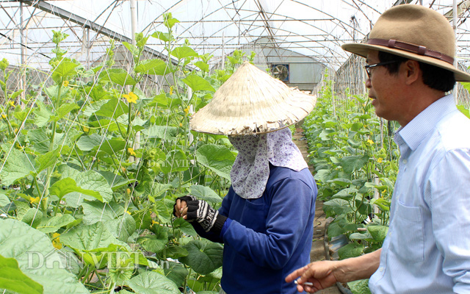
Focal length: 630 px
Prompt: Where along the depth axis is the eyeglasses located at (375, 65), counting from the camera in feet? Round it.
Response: 6 ft

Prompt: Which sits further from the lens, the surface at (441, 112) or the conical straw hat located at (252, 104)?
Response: the conical straw hat located at (252, 104)

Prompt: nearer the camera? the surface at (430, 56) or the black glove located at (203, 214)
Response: the surface at (430, 56)

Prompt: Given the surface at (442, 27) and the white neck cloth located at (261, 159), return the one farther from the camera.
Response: the white neck cloth located at (261, 159)

